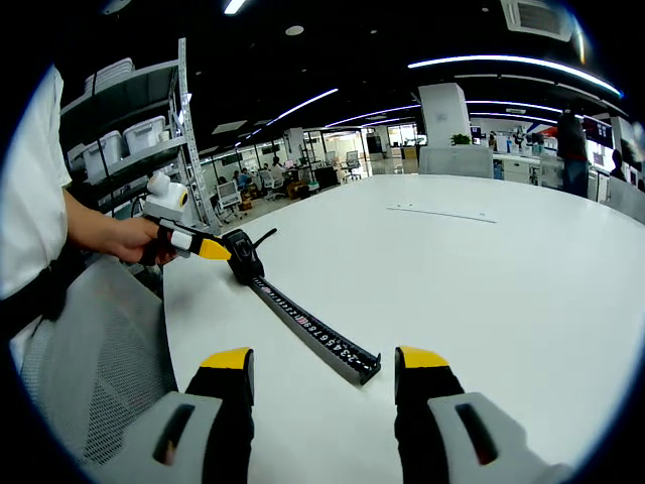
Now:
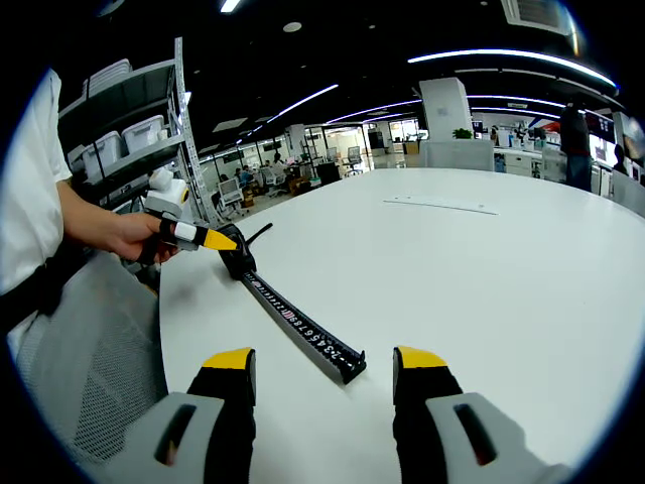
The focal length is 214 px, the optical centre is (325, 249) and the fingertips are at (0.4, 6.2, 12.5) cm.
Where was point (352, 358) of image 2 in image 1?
[368, 361]
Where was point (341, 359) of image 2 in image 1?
[357, 362]
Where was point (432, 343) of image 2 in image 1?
[434, 345]
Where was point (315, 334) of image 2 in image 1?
[331, 338]
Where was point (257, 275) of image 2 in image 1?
[266, 281]
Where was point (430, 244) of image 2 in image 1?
[434, 252]
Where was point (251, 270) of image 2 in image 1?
[259, 276]
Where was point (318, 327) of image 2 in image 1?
[333, 332]
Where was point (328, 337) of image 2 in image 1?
[343, 341]
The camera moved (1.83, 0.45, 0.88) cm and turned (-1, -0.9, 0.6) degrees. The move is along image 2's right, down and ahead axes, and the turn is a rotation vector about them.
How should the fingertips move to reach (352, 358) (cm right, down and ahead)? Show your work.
Same point in image 1: (368, 361)
Lens distortion: too large to triangulate
Depth by eye ≈ 15.0 cm
Right of the camera ≈ 2.1 cm
Down from the camera ≈ 8.5 cm
Offset = (right, down, depth) - fingertips = (2.1, 8.5, 15.0) - (0.4, 6.2, 12.5) = (1.7, 2.3, 2.5) cm
Between the fingers? no
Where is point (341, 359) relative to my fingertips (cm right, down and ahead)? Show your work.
Same point in image 1: (357, 362)
Lens distortion: too large to triangulate
Depth by eye ≈ 15.3 cm
Right of the camera ≈ 1.2 cm
Down from the camera ≈ 8.8 cm
Offset = (right, down, depth) - fingertips = (1.2, 8.8, 15.3) - (0.4, 6.2, 12.5) = (0.8, 2.6, 2.8) cm
Between the fingers? no
